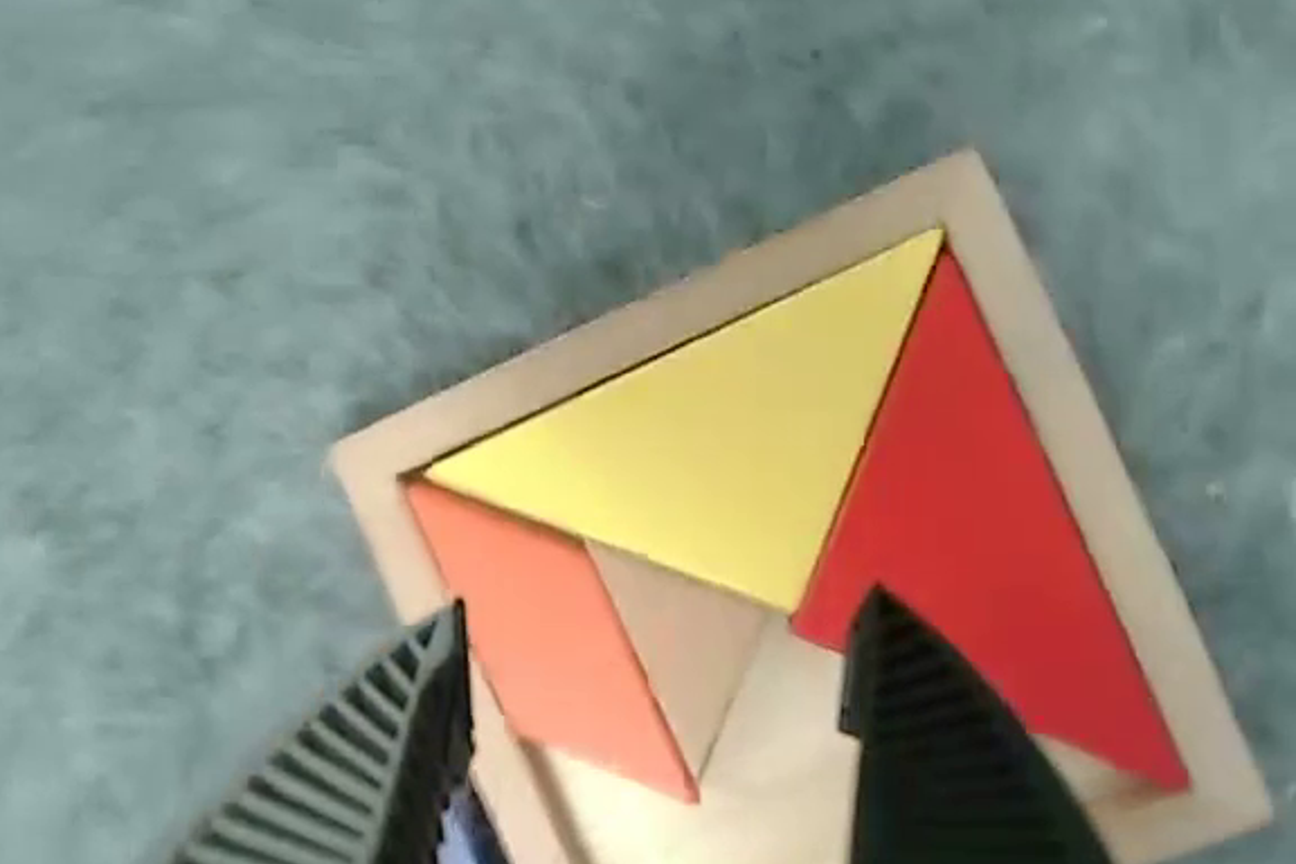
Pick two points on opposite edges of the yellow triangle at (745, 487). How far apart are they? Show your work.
True size ≈ 4.6 cm
Opposite edges: (679, 348), (800, 602)
Size in the image = sqrt((800 - 679)^2 + (602 - 348)^2) = 281 px
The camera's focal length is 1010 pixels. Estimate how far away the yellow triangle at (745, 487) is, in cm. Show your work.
Depth = focal length * true size / size in the image = 1010 * 4.6 / 281 = 16.5 cm
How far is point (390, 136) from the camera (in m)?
0.178
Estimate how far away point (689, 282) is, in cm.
16.7
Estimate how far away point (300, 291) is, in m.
0.183
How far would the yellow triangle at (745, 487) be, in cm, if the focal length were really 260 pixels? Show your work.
Depth = focal length * true size / size in the image = 260 * 4.6 / 281 = 4.3 cm
